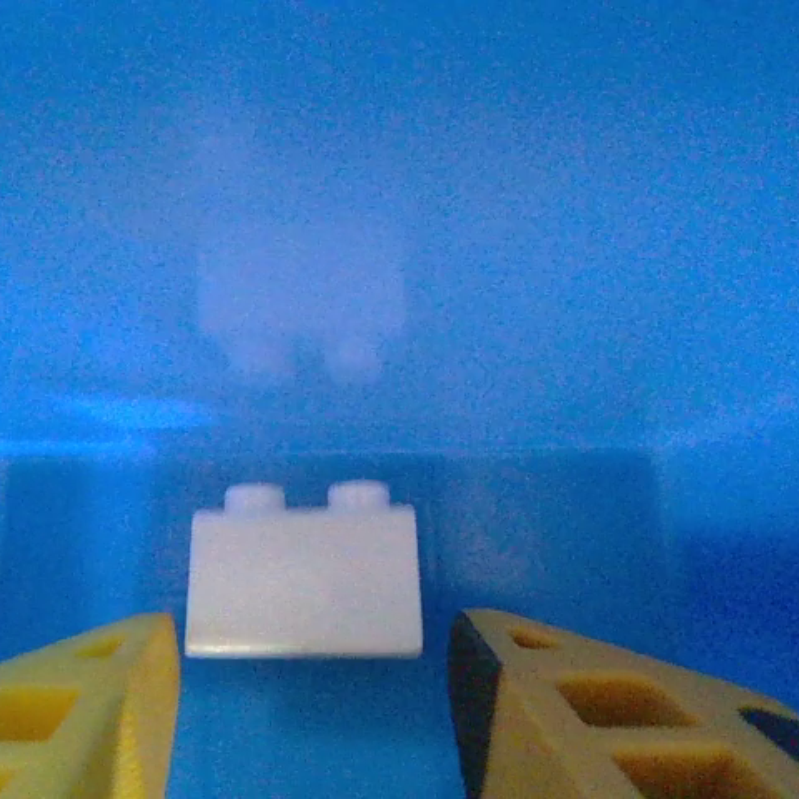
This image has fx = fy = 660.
The longest side of the smooth cream brick is approximately 0.035 m.
Edge to edge, the smooth cream brick spans 0.021 m.
The camera depth at the smooth cream brick is 0.097 m.
